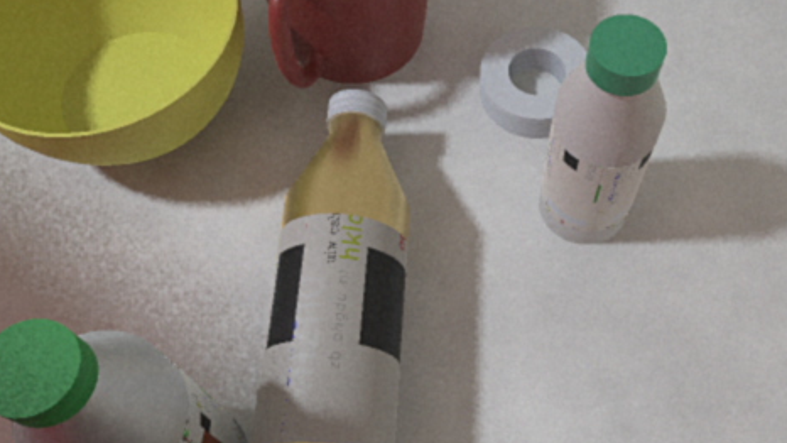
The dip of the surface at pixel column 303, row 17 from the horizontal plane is 85°.
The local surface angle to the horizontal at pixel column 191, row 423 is 90°.
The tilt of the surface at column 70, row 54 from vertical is 42°.
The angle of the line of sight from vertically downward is 28°.
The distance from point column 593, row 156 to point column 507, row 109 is 10.0 centimetres.
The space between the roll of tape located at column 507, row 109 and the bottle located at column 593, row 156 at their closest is 2.1 centimetres.
